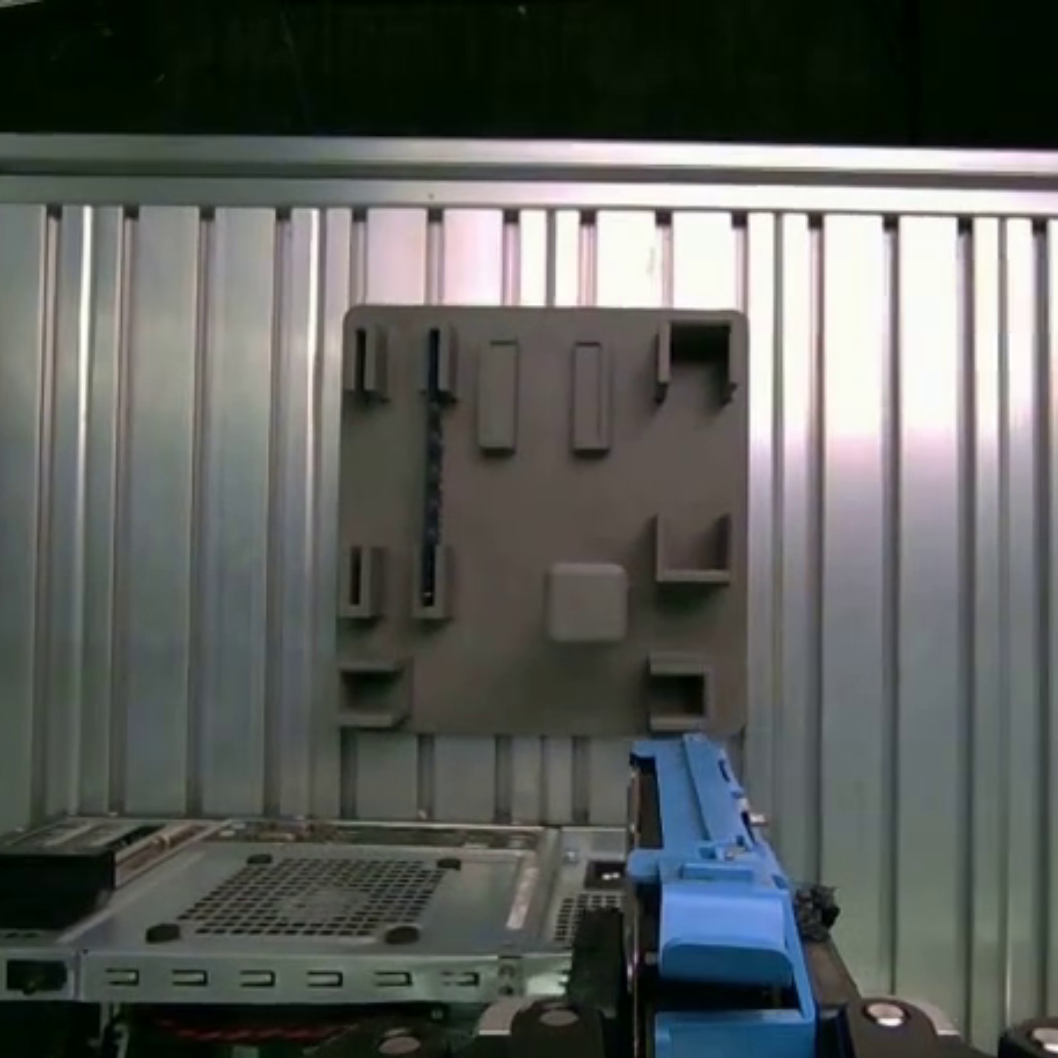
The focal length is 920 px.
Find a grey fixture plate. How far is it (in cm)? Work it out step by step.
Pixel: (545, 510)
Edge pixels: (541, 732), (547, 310)
Size in pixels = √((547 − 541)² + (732 − 310)²) = 422 px
Actual size ≈ 21.3 cm
Depth = focal length × actual size / size in pixels = 920 × 21.3 / 422 = 46.4 cm
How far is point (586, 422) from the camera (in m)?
0.456
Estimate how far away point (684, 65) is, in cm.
129.8
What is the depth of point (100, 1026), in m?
0.438
